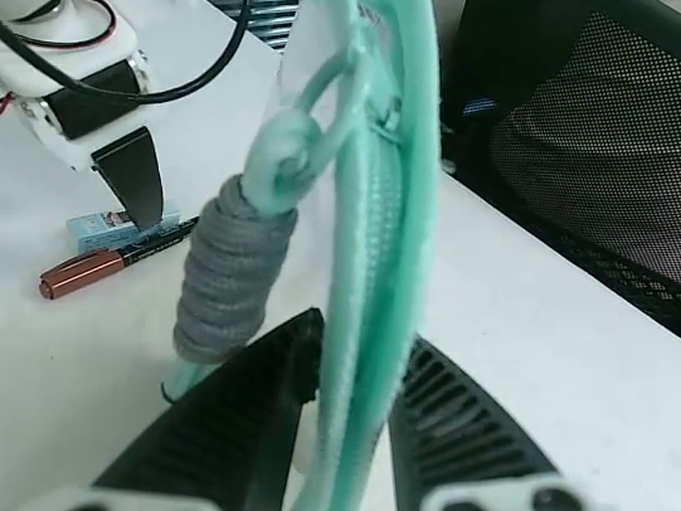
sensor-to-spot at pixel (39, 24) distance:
7.5 inches
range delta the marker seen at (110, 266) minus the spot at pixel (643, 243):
-15.4 inches
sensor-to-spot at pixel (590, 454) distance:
11.4 inches
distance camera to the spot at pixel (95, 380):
9.5 inches
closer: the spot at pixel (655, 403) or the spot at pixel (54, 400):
The spot at pixel (54, 400)
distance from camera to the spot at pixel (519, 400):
11.7 inches
